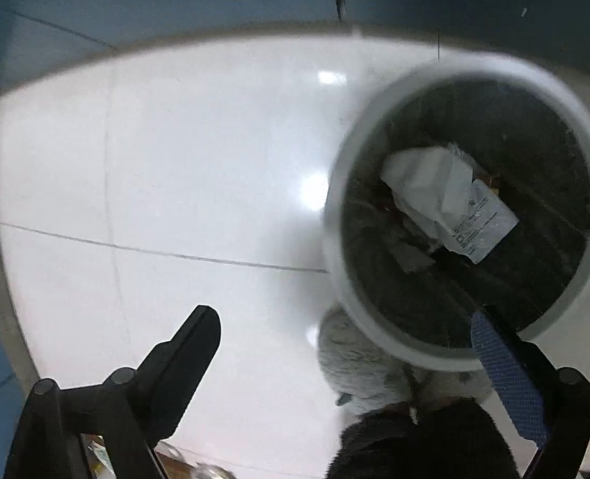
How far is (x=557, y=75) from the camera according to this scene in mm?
334

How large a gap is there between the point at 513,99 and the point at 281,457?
2.573 ft

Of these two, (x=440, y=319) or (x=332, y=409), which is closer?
(x=440, y=319)

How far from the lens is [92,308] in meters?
0.631

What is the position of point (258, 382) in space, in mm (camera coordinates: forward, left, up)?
(565, 77, -272)

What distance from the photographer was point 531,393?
0.059 m

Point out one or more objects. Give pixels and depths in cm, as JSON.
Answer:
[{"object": "white bin", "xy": [341, 259], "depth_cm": 25.6}]

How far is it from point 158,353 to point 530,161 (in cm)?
33.9

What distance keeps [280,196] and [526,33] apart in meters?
0.406

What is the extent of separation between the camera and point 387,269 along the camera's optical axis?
322 mm

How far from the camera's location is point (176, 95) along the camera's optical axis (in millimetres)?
465

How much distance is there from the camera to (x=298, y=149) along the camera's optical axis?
17.53 inches

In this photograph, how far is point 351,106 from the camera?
0.414 meters

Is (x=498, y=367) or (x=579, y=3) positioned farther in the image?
(x=579, y=3)

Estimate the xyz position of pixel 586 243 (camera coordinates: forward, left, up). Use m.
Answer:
(0.185, -0.241, -0.010)

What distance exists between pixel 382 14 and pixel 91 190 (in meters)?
0.597

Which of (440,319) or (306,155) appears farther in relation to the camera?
(306,155)

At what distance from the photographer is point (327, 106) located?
0.421 metres
